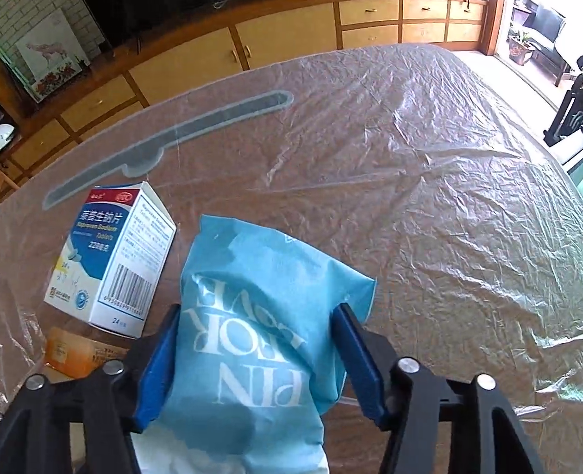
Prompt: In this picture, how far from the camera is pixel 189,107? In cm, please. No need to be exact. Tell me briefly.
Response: 23 cm from the camera.

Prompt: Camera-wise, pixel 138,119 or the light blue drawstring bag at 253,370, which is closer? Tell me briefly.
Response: It looks like the light blue drawstring bag at 253,370 is nearer.

